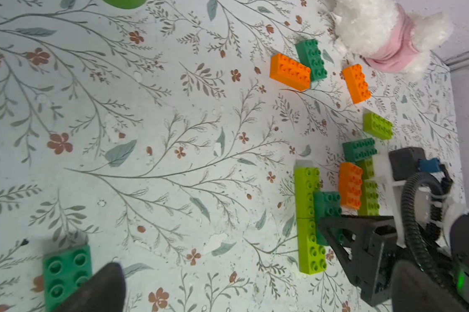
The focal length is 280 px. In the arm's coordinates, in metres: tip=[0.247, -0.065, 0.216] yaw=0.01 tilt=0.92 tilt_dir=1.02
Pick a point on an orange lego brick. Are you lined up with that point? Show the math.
Orange lego brick: pixel (288, 71)
Going straight down, the gripper lands at: (132, 229)
Offset right in the picture ≈ 0.184 m
Offset up in the picture ≈ 0.192 m
Picture right, in the arm's axes = (cos(yaw), sin(yaw)) = (cos(0.01), sin(0.01)) = (1.000, 0.010)
Picture up, in the arm's axes = (-sin(yaw), cos(yaw)) = (-0.010, 1.000)
Move = offset right · picture right + offset up · picture up = 0.184 · (1.000, 0.010) + 0.192 · (-0.010, 1.000) = (0.182, 0.194) m
Goal = tip + move = (0.247, -0.065) + (0.182, 0.194) = (0.429, 0.129) m
Length of the move = √(0.182² + 0.194²) = 0.266 m
Lined up (within 0.02 m)? 0.266 ≥ 0.02, so no
